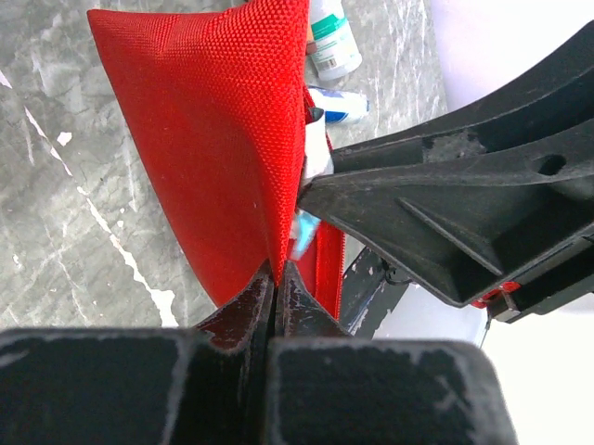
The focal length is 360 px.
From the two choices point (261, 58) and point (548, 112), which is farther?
point (548, 112)

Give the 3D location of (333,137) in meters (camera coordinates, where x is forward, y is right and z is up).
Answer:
(0.401, 0.042, 0.096)

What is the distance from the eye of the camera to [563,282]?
0.428 ft

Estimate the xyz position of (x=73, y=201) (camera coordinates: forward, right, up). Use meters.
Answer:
(0.216, -0.133, 0.014)

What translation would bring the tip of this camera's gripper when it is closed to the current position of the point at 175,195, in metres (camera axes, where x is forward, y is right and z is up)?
(0.024, -0.059, 0.033)

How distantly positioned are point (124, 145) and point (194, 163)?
0.408 feet

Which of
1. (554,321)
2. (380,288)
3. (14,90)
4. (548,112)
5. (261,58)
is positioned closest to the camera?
(261,58)

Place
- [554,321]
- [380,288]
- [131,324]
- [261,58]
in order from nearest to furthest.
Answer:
[261,58] < [131,324] < [380,288] < [554,321]

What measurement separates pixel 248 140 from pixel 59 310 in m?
0.19

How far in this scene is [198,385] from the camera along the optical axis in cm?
4.2

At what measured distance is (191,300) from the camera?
0.921ft

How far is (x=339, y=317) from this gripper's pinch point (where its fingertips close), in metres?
0.30

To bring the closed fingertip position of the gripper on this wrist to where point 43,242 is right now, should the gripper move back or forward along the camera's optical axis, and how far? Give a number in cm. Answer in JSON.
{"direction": "forward", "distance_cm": 5.7}

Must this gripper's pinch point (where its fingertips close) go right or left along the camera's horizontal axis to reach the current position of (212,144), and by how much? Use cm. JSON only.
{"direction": "left", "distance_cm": 2.9}

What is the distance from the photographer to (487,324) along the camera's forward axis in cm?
96.9

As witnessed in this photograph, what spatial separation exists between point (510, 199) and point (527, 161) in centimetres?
1.5

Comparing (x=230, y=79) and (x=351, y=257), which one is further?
(x=351, y=257)

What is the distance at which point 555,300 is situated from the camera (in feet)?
0.44

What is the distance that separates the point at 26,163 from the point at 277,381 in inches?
8.93

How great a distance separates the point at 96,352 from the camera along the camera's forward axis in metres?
0.03

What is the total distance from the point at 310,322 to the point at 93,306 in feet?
0.65

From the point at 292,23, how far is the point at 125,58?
78mm

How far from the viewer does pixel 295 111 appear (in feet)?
0.31

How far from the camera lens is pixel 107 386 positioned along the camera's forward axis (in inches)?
1.25

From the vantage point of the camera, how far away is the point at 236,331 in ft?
0.26

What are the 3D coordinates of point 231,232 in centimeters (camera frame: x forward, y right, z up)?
(15.5, -2.7, -0.3)

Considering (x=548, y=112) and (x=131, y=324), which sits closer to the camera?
(x=548, y=112)
